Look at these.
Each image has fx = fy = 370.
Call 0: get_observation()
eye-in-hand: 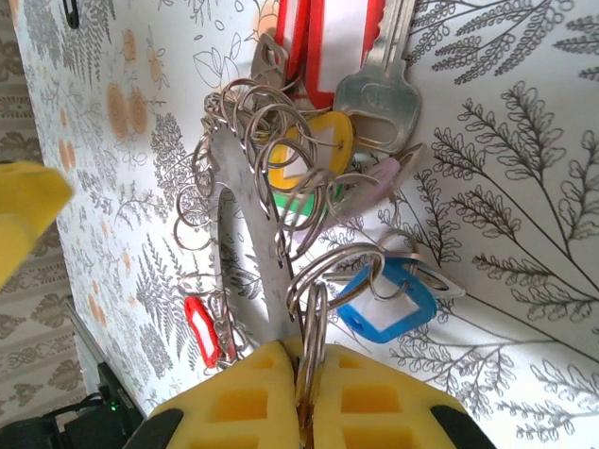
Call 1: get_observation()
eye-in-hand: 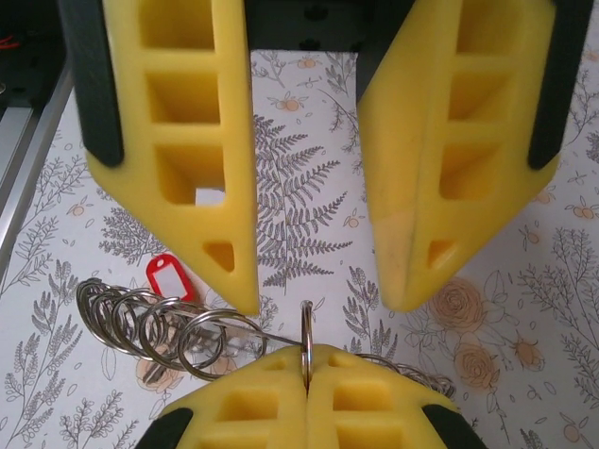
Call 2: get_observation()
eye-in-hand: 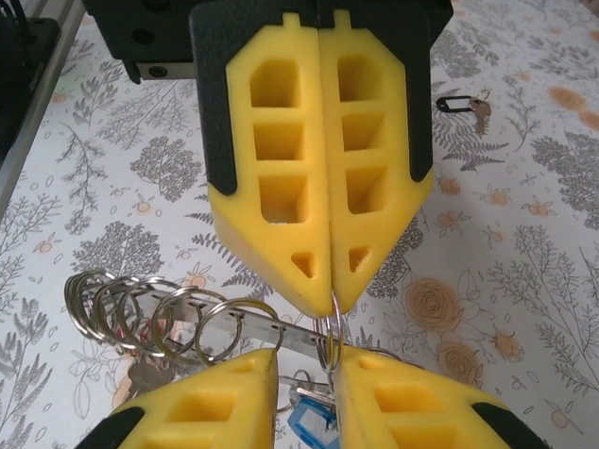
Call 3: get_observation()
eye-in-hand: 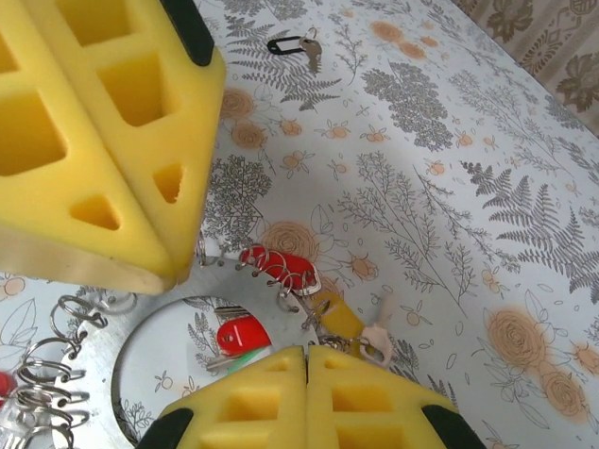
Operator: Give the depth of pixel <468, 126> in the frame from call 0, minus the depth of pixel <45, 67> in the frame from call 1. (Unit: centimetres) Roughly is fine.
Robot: -23cm
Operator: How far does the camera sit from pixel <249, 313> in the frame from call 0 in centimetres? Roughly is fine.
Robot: 19cm
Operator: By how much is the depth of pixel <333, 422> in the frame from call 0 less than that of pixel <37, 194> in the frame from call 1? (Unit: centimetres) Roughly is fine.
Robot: 22cm
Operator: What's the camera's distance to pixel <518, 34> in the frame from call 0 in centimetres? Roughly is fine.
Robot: 8cm
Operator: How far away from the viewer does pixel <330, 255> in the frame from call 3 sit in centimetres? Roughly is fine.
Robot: 26cm
